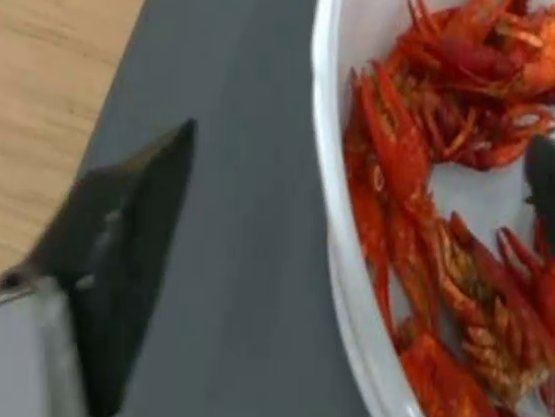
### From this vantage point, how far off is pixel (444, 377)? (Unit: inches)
6.7 inches, roughly.

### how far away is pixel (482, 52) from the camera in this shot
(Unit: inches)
Depth: 8.0 inches.

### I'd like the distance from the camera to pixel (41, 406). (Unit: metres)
About 0.070 metres.

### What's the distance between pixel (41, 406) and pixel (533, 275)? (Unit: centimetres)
It's about 18.6 centimetres.

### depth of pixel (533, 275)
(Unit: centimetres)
19.7 centimetres from the camera.

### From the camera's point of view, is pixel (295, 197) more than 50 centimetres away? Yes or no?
No.

